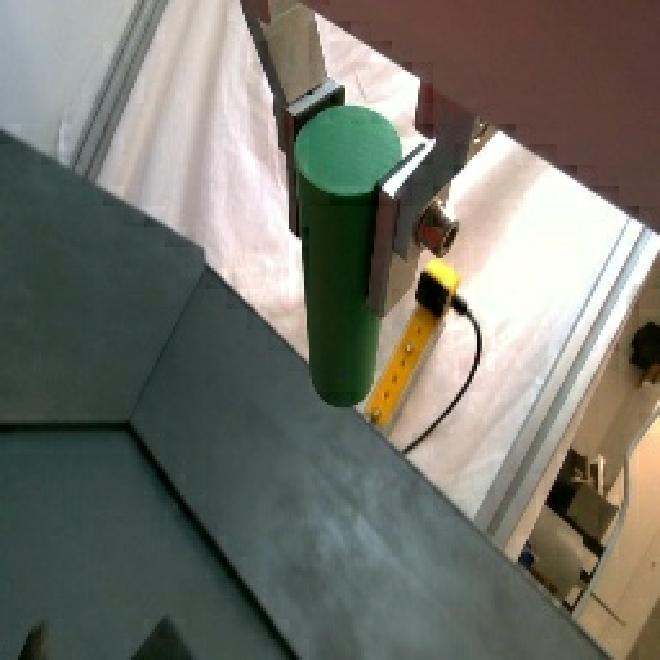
Let me know the depth of the point at <594, 418>.
1: 790.3 centimeters
2: 402.7 centimeters
2
is the camera less than 30 centimeters away from the point at <388, 501>
1: No
2: Yes
1
Which sits further from the lens, the point at <504, 264> or the point at <643, 406>?
1: the point at <504, 264>
2: the point at <643, 406>
2
The point at <578, 372> is how far from the camera?
1: 24.4 centimeters
2: 48.7 centimeters
3: 6.2 centimeters
4: 12.3 centimeters
2
depth of the point at <264, 630>
1: 56.6 centimeters
2: 23.8 centimeters
3: 87.2 centimeters
4: 36.7 centimeters
4
How far is the point at <565, 488> from me, looking through this camera?
1: 343.5 centimeters
2: 193.4 centimeters
1
how far the point at <578, 372> from the point at <388, 501>
1: 8.5 centimeters
2: 26.5 centimeters
3: 18.1 centimeters
4: 12.4 centimeters
2
